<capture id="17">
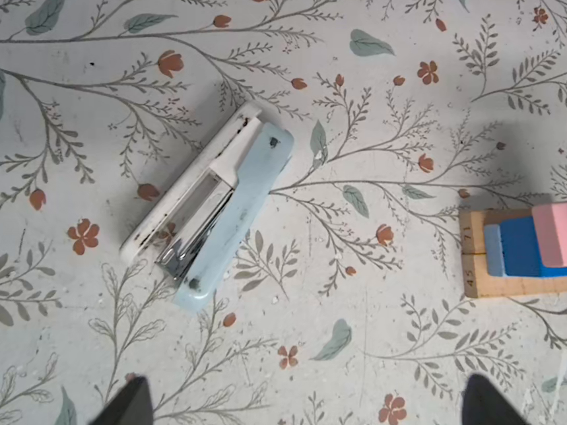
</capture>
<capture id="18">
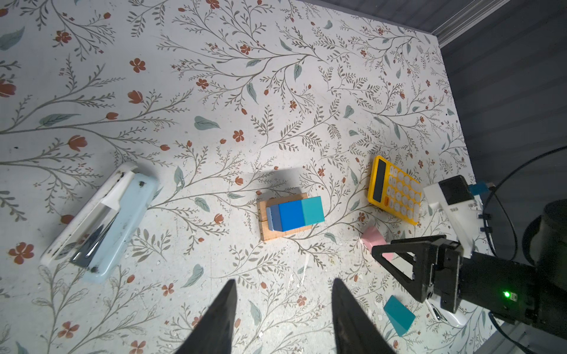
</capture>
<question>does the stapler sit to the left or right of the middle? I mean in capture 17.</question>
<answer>left</answer>
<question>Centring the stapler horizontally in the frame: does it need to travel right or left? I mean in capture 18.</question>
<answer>right</answer>
